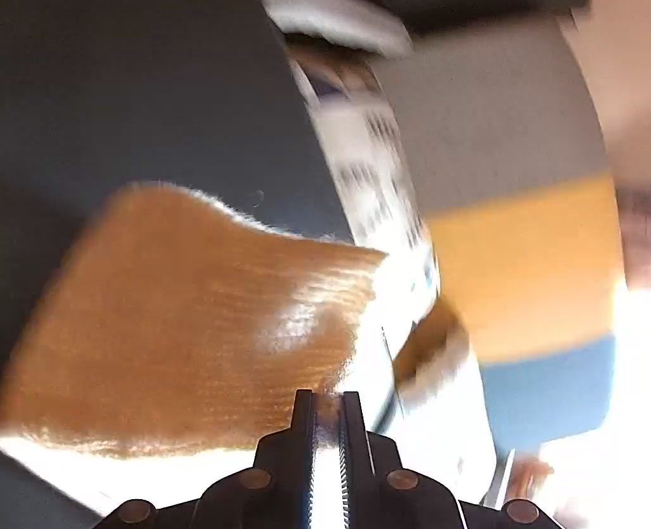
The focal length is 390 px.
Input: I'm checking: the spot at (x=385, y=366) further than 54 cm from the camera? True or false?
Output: False
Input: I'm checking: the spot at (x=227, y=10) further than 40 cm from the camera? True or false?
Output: False
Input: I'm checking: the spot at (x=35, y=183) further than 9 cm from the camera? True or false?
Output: True
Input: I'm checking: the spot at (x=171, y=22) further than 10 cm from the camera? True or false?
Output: True
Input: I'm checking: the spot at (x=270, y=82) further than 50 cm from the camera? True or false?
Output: False
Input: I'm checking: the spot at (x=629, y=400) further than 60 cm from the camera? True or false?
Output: True
